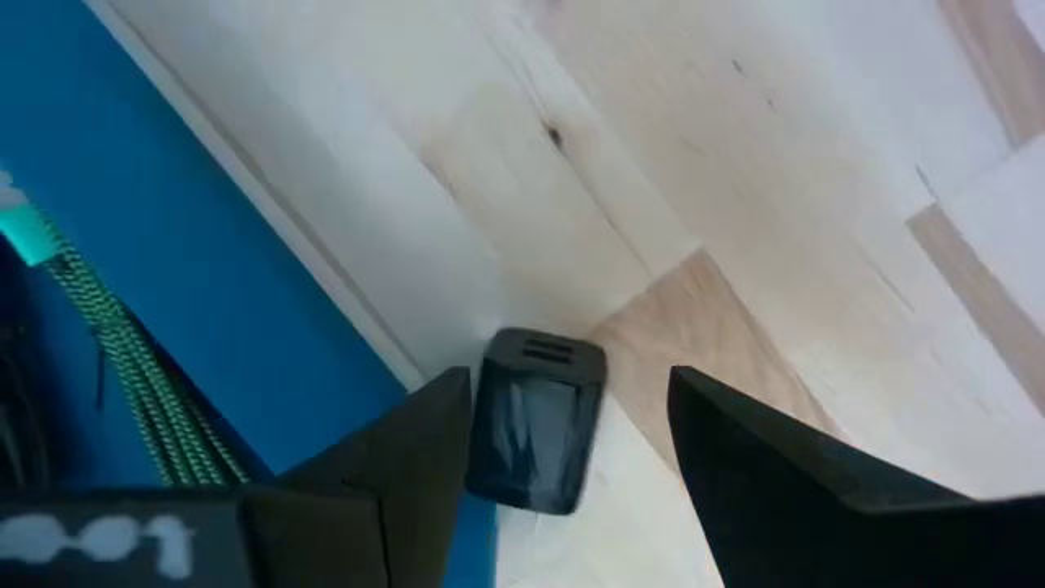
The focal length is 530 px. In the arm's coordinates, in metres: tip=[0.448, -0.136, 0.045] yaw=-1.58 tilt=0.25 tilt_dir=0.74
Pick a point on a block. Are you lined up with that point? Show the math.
Block: at (536, 420)
Where the gripper would land: (583, 361)
Gap right in the picture ≈ -0.011 m
Gap up in the picture ≈ -0.013 m
Picture right, in the arm's axes = (cos(yaw), sin(yaw)) = (cos(-1.58), sin(-1.58)) = (-0.009, -1.000)
Picture up, in the arm's axes = (-sin(yaw), cos(yaw)) = (1.000, -0.009)
Move = gap right * picture right + gap up * picture up = -0.011 * (-0.009, -1.000) + (-0.013) * (1.000, -0.009) = (-0.013, 0.011) m
Goal = tip + move = (0.448, -0.136) + (-0.013, 0.011) = (0.435, -0.125) m
Length of the move = sqrt((-0.013)^2 + 0.011^2) = 0.017 m
Lined up (within 0.02 m)? 0.017 < 0.02, so yes
